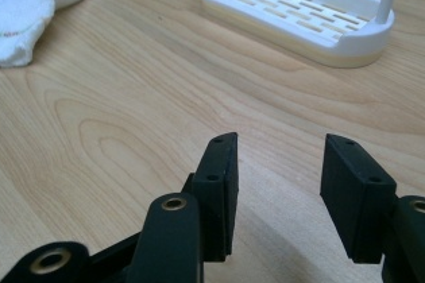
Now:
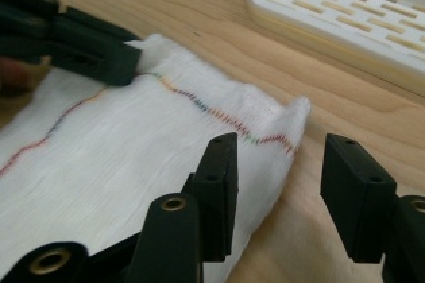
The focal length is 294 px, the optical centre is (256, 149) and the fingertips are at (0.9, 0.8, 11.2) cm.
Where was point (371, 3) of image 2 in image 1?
[292, 0]
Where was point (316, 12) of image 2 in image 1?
[250, 5]
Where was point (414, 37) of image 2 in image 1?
[317, 22]
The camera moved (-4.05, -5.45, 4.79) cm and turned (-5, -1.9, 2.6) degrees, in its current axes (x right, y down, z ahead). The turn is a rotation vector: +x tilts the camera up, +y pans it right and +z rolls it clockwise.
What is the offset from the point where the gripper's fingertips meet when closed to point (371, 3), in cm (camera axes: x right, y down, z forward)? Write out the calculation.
In image 1: (292, 0)
Lens distortion: small
Without the rotation = (292, 0) rotated by (5, 1.9, -2.6) degrees = (296, -36)
Shift in x = 296 - 371 = -75 px
Pixels from centre = 296 - 256 = 40 px
Depth = (focal length * move right - pixels from centre * move ahead) / shift = (294 * (-4.05) - 40 * 4.79) / (-75) = (-1190.7 - 191.6) / (-75) = -1382.3 / (-75) = 18.4 cm
Right of the camera = (x - centre x) * depth / focal length = (371 - 256) * 18.4 / 294 = 7.2 cm
Down from the camera = (y - centre y) * depth / focal length = (3 - 149) * 18.4 / 294 = -9.1 cm
Offset = (right, down, depth) - fingertips = (7.2, -9.1, 18.4) - (0.9, 0.8, 11.2) = (6.3, -9.9, 7.2) cm
If I closed now, would that point be between the fingertips? no
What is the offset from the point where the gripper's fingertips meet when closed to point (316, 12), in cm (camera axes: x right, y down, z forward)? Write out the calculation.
In image 1: (250, 5)
Lens distortion: small
Without the rotation = (250, 5) rotated by (5, 1.9, -2.6) degrees = (252, -28)
Shift in x = 252 - 316 = -64 px
Pixels from centre = 252 - 256 = -4 px
Depth = (focal length * move right - pixels from centre * move ahead) / shift = (294 * (-4.05) - (-4) * 4.79) / (-64) = (-1190.7 - (-19.16)) / (-64) = -1171.54 / (-64) = 18.3 cm
Right of the camera = (x - centre x) * depth / focal length = (316 - 256) * 18.3 / 294 = 3.7 cm
Down from the camera = (y - centre y) * depth / focal length = (12 - 149) * 18.3 / 294 = -8.5 cm
Offset = (right, down, depth) - fingertips = (3.7, -8.5, 18.3) - (0.9, 0.8, 11.2) = (2.8, -9.3, 7.1) cm
If I closed now, would that point be between the fingertips? no
